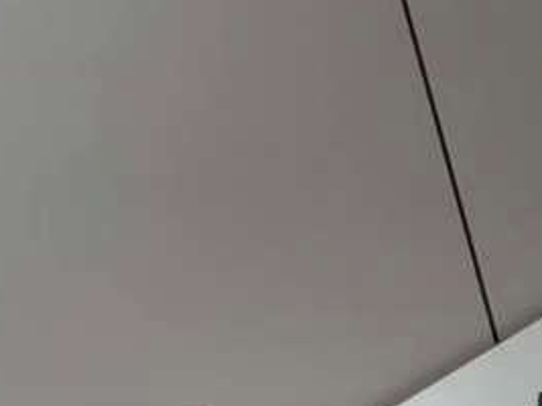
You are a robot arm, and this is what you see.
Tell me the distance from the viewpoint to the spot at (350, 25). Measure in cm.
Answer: Looks like 51.0 centimetres.
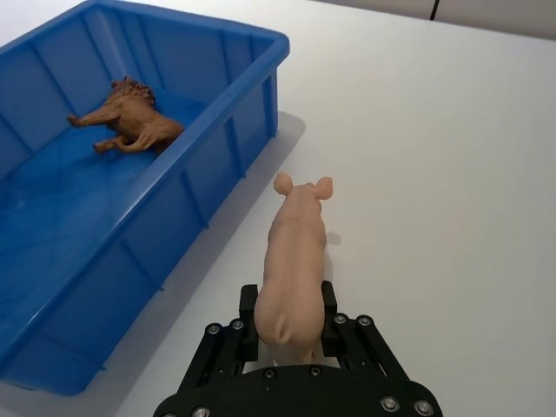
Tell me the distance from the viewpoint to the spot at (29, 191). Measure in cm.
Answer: Looks like 24.3 centimetres.
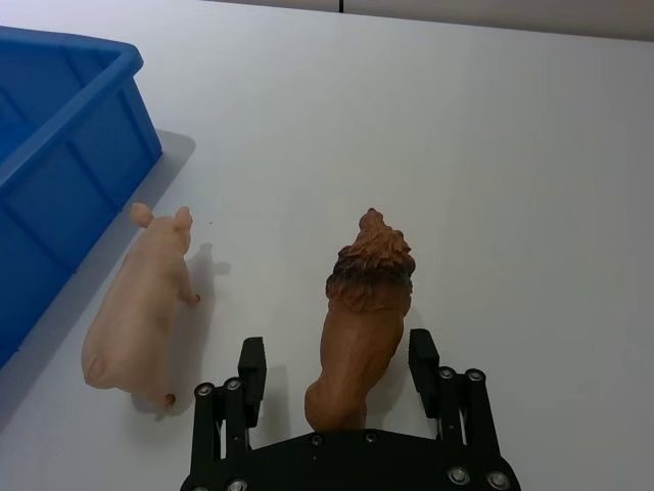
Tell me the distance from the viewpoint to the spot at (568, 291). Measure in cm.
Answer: Looks like 20.7 centimetres.
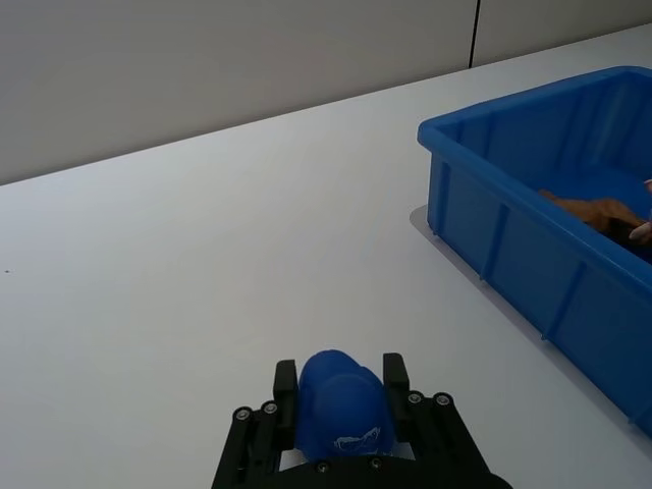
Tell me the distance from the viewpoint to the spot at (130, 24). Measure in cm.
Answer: Looks like 33.7 centimetres.
